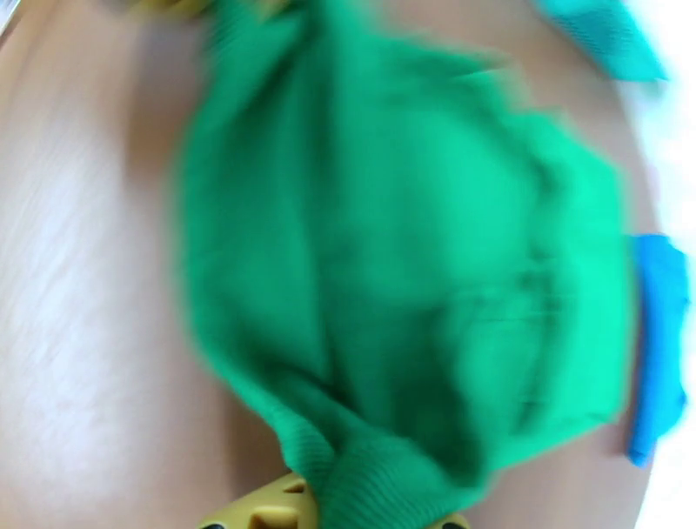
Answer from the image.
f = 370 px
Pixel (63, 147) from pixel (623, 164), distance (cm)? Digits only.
46.5

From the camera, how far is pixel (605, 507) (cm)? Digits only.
25.1

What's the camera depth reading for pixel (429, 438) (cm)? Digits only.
13.9

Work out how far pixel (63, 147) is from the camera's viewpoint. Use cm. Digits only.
10.8

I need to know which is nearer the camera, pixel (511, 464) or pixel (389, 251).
pixel (389, 251)

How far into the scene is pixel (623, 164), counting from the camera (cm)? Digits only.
28.1

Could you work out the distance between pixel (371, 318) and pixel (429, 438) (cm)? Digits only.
5.6

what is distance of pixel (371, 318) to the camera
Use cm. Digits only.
13.8

